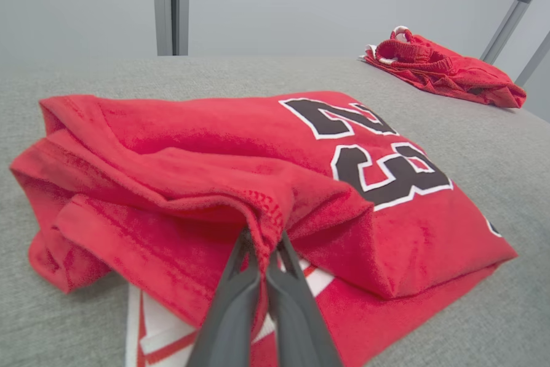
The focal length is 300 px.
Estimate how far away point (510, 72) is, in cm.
103.8
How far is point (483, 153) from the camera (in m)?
0.289
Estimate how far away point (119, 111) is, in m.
0.145
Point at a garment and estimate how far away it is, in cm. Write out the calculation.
Pixel: (446, 74)
Endpoints: (380, 43), (521, 105)
Apparent size = sqrt((521 - 380)^2 + (105 - 43)^2) = 154 px
True size: about 20.6 cm
Depth = focal length * true size / apparent size = 300 * 20.6 / 154 = 40.1 cm
